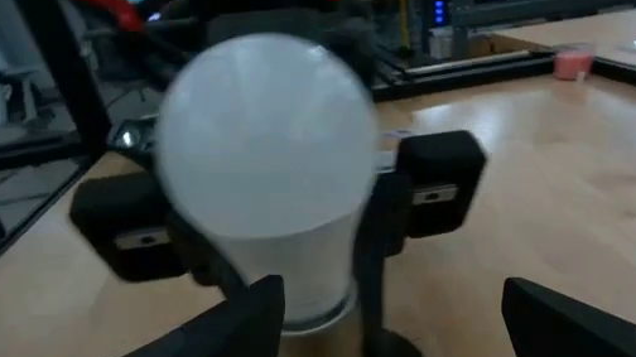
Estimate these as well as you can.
which way to nudge the arm for the bulb at (261,168), left or right
Reply in plain English.
Answer:
It's left for the bulb at (261,168).
